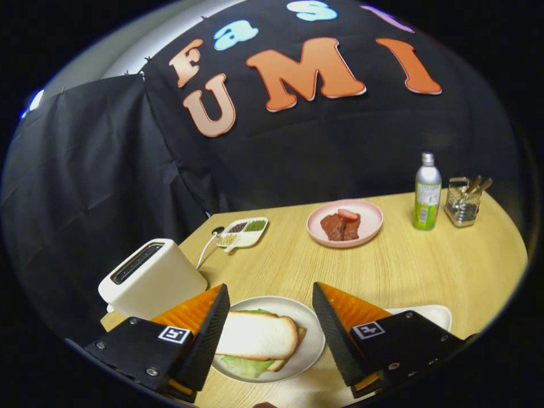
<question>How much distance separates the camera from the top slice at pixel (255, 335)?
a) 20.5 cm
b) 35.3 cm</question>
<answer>a) 20.5 cm</answer>
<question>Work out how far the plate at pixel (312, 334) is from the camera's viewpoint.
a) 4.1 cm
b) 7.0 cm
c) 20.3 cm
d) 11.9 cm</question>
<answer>c) 20.3 cm</answer>
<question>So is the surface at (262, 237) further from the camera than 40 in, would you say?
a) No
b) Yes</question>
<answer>a) No</answer>
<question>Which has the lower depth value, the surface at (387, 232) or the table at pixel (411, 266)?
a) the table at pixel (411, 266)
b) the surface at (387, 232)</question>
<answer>a) the table at pixel (411, 266)</answer>
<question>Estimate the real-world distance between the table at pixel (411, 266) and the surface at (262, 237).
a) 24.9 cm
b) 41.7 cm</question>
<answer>b) 41.7 cm</answer>
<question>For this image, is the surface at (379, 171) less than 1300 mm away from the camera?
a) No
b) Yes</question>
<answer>b) Yes</answer>
